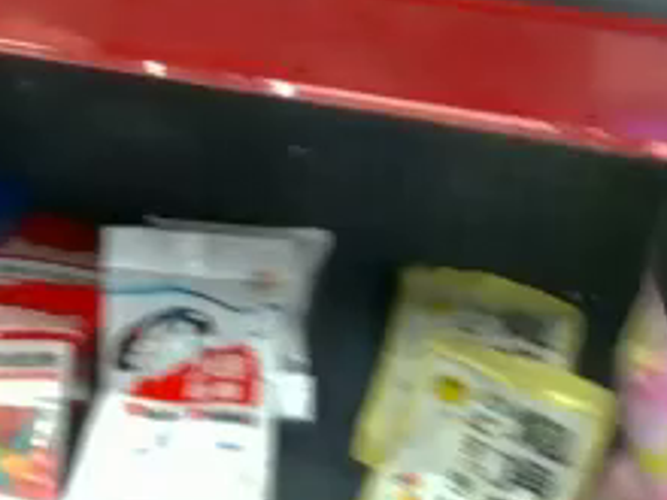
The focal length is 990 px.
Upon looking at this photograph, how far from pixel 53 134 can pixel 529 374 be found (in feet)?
1.362

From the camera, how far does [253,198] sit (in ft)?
2.659

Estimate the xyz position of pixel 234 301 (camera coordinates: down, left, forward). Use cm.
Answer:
(3.9, 7.2, 72.6)

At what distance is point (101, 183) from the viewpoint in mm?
827

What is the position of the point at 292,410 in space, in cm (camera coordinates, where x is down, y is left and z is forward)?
(11.3, 2.9, 69.6)

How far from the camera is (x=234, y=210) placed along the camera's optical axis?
0.821 m

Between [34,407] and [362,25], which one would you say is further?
[34,407]

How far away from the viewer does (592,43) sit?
32.0 cm

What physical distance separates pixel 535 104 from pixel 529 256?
48.1 centimetres

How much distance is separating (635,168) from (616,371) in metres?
0.151

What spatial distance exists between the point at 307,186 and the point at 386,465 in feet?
0.764

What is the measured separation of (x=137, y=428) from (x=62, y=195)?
0.268 m

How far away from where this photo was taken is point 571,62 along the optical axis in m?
0.323

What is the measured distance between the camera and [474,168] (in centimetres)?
75.3

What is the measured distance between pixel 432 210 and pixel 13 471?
14.39 inches

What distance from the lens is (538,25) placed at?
0.321 metres

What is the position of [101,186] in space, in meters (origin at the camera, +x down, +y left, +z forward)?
(-0.053, 0.196, 0.830)

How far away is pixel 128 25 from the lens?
0.337 meters

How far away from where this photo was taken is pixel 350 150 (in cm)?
76.0

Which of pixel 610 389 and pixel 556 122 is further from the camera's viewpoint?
pixel 610 389
